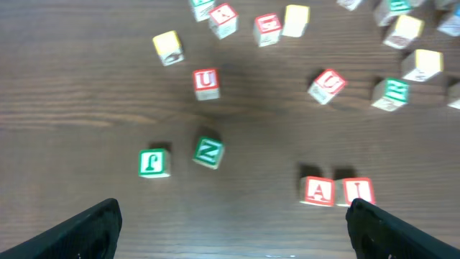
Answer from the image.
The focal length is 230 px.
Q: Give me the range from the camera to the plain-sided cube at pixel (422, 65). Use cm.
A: Somewhere near 30.9 cm.
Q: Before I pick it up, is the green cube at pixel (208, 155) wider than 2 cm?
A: yes
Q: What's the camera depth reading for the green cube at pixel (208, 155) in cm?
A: It's roughly 27.4 cm from the lens.
